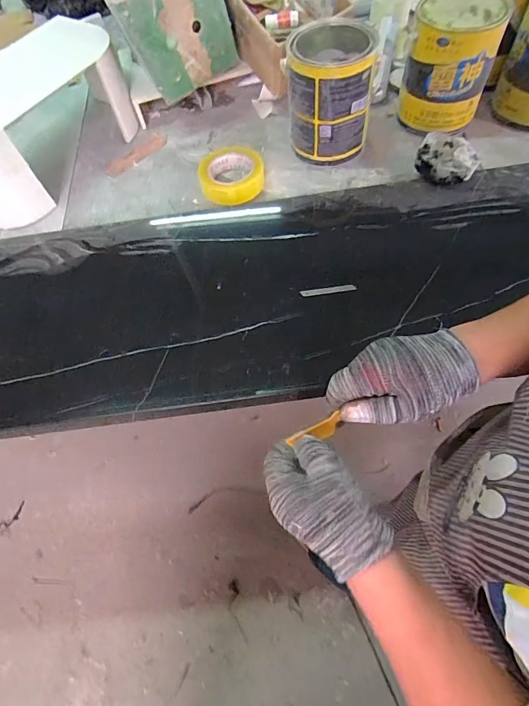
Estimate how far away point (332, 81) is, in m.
0.620
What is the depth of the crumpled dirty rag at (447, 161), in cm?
66.5
